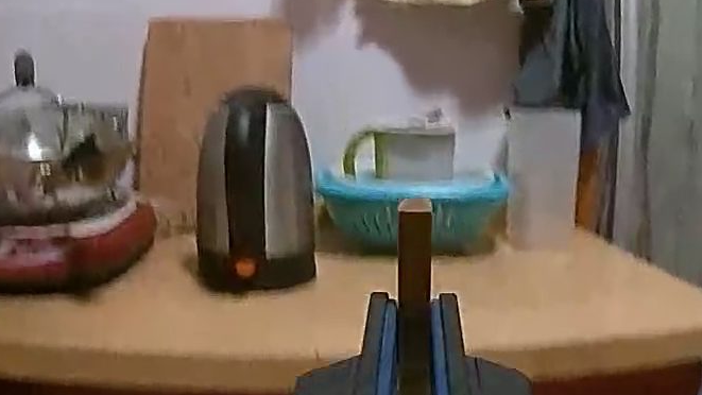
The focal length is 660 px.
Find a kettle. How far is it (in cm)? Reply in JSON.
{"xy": [252, 170], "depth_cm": 71.0}
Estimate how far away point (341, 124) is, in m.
1.145
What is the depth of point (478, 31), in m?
1.171
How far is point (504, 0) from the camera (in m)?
1.172
